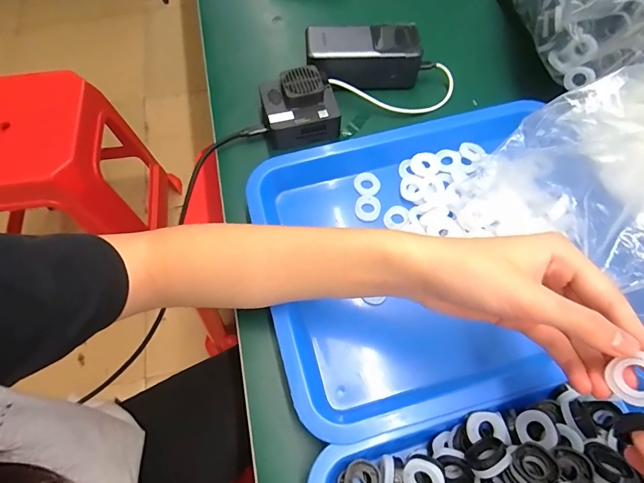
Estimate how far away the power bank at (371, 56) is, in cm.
47.3
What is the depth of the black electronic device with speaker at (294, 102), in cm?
43.5
